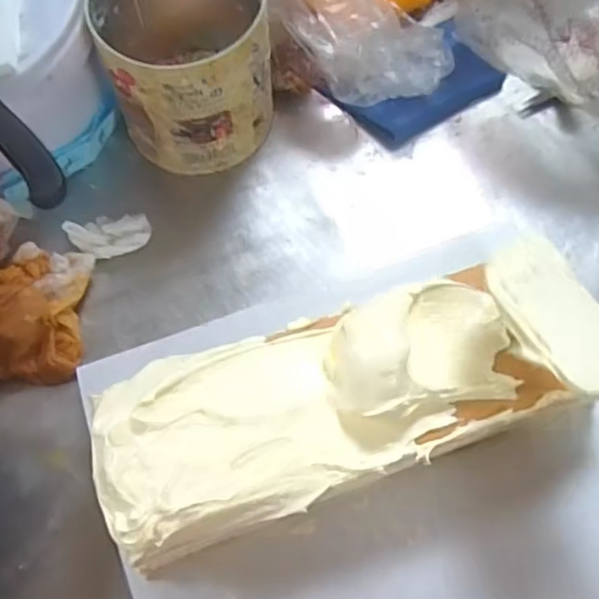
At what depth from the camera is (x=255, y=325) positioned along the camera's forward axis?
54.9 cm

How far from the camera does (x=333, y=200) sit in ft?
1.979

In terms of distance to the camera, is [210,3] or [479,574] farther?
[210,3]

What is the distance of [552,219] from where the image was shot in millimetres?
603

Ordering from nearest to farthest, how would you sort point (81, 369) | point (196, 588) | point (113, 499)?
point (113, 499) → point (196, 588) → point (81, 369)

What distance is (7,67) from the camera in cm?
45.8

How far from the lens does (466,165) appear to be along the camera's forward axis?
0.622 m

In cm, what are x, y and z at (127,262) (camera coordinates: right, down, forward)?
(-15.6, -3.4, 58.1)

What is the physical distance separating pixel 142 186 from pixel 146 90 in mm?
128

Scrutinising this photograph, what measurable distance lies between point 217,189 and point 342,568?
0.346 m

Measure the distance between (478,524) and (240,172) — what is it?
1.196 ft

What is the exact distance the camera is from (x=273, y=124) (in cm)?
63.6

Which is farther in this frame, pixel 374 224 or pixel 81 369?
pixel 374 224

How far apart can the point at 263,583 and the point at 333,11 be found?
0.436 meters

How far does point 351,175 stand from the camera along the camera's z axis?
618mm

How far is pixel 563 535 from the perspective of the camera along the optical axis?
0.481 m

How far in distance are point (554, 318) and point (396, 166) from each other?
27.3 centimetres

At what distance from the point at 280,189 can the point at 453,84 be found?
7.78 inches

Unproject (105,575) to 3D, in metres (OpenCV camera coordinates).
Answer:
(-0.146, 0.207, 0.487)

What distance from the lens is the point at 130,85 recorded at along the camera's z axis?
1.653ft

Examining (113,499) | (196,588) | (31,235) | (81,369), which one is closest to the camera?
(113,499)

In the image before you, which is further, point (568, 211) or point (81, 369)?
point (568, 211)

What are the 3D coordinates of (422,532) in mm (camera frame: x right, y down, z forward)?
(89, 169, 485)
